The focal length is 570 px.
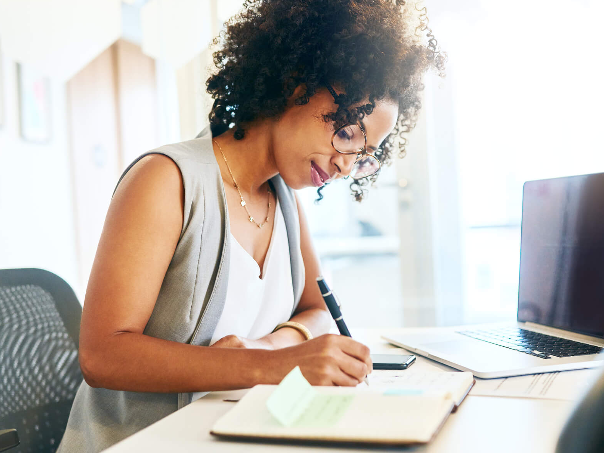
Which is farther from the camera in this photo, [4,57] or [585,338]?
[4,57]

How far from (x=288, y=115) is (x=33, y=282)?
608 millimetres

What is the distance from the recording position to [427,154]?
2.76m

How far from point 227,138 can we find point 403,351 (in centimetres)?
55

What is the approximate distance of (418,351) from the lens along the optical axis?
1026 millimetres

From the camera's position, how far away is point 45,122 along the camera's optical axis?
348cm

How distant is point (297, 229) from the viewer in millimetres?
1212

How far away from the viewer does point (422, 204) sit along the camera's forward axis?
2.77 metres

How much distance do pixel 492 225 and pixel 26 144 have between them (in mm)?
2654

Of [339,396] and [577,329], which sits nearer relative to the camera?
[339,396]

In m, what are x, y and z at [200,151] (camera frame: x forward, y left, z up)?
(1.01, 0.18, 0.13)

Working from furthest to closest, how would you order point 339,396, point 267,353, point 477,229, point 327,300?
point 477,229 → point 327,300 → point 267,353 → point 339,396

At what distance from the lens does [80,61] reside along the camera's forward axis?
3.21 metres

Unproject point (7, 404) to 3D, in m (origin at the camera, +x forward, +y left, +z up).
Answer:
(0.98, 0.52, -0.32)

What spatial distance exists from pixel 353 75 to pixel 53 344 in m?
0.77

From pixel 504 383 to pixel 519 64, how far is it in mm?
2174

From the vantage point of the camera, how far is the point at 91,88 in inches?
154

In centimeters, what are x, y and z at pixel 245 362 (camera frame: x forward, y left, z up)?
(77, 8, -19)

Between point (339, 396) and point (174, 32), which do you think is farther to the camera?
point (174, 32)

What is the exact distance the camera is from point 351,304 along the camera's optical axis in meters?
2.92

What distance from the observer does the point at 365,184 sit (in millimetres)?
1456

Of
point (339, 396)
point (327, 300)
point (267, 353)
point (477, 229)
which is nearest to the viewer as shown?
point (339, 396)

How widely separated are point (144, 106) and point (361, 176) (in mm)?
3392
